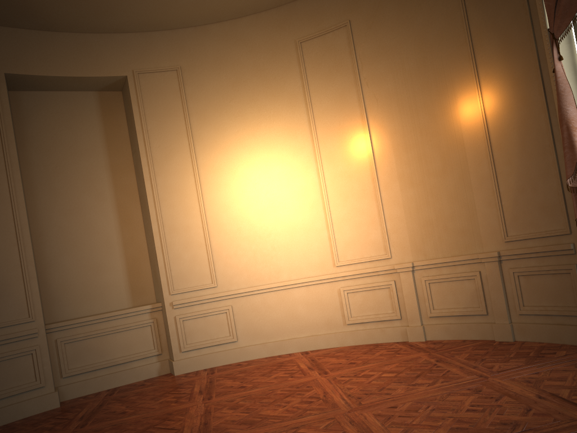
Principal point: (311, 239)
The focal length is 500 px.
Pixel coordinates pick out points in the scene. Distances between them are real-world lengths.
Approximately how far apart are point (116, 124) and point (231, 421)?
441cm

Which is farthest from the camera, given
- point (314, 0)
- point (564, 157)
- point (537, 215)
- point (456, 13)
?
point (314, 0)

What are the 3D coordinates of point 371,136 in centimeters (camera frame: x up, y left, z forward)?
(120, -70, 580)

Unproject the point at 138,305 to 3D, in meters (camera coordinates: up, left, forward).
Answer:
(-0.85, 2.24, 6.46)

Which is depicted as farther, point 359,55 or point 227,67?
point 227,67

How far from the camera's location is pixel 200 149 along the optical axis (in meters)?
6.29

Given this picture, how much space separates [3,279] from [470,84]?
5.21 meters

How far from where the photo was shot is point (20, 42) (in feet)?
18.6

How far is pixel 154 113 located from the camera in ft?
20.4

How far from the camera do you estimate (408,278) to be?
18.5ft

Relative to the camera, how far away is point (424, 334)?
5.56 m

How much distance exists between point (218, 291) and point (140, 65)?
9.80 ft

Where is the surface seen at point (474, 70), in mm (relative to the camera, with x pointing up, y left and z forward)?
(1653, -1588, 4879)

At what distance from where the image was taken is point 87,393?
19.0 ft

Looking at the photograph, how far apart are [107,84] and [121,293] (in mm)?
2658

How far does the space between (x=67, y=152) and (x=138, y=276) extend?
1.78m

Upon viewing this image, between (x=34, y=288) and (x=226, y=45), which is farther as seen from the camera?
(x=226, y=45)

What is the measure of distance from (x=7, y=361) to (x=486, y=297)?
499 cm

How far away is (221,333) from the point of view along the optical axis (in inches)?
245

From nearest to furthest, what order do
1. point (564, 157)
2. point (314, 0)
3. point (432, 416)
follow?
point (432, 416), point (564, 157), point (314, 0)

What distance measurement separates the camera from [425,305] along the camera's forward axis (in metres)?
5.59

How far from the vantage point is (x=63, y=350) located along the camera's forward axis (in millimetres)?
5753

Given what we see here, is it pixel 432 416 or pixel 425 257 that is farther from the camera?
pixel 425 257
